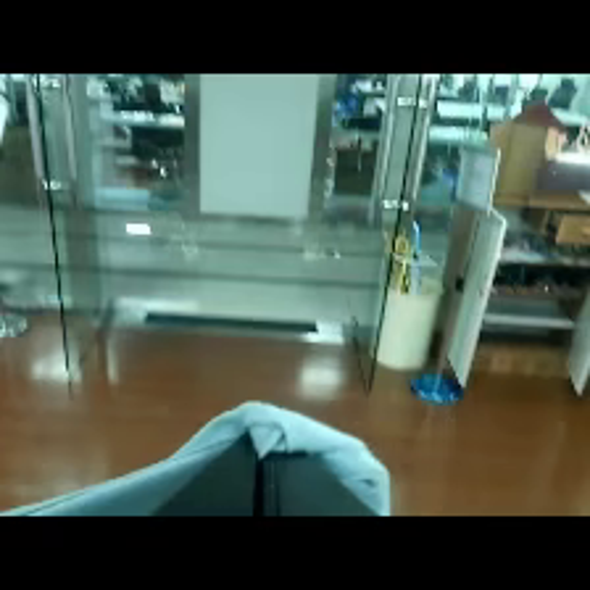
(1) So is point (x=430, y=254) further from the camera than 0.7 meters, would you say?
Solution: Yes.
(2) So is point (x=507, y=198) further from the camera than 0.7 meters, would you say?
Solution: Yes.
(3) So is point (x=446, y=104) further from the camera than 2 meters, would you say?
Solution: No.
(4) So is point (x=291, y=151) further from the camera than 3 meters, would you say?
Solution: No.
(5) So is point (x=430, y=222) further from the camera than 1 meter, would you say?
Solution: Yes.
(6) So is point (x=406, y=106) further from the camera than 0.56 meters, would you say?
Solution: Yes.
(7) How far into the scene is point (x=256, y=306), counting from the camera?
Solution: 1.54 meters.
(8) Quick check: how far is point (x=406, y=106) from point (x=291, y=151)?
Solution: 0.26 meters.
